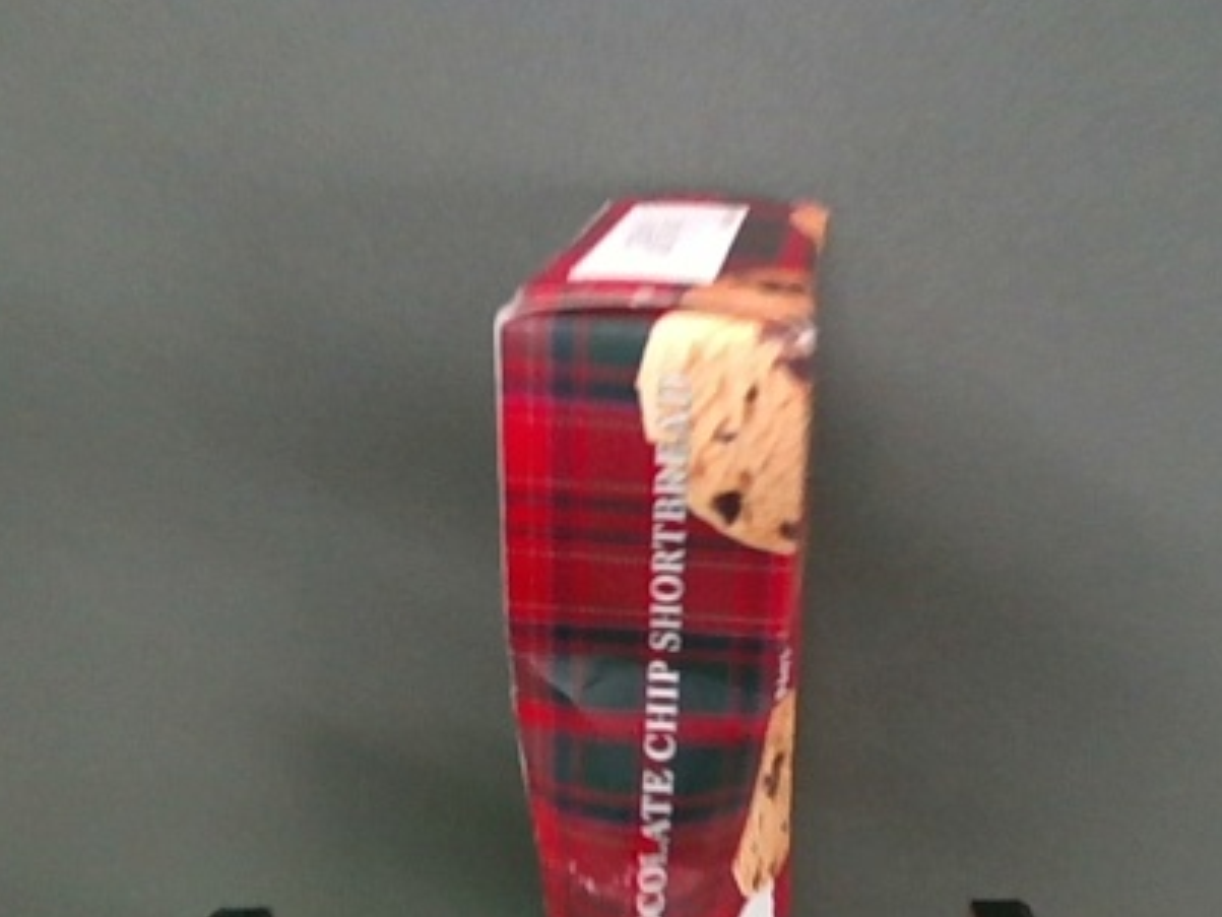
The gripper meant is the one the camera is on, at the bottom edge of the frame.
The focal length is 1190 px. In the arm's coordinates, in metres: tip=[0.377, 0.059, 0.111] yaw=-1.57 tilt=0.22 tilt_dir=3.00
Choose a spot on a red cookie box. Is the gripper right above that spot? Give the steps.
Red cookie box: at (668, 699)
Where the gripper would land: (621, 844)
Gap right in the picture ≈ 0.008 m
Gap up in the picture ≈ 0.025 m
Picture right, in the arm's axes = (cos(yaw), sin(yaw)) = (cos(-1.57), sin(-1.57)) = (0.001, -1.000)
Picture up, in the arm's axes = (-sin(yaw), cos(yaw)) = (1.000, 0.001)
Move = gap right × picture right + gap up × picture up = 0.008 × (0.001, -1.000) + 0.025 × (1.000, 0.001) = (0.025, -0.008) m
Target = tip + move = (0.377, 0.059) + (0.025, -0.008) = (0.402, 0.051) m
Distance to move = √(0.025² + (-0.008)²) = 0.026 m
Lined up (within 0.02 m)? 0.026 ≥ 0.02, so no
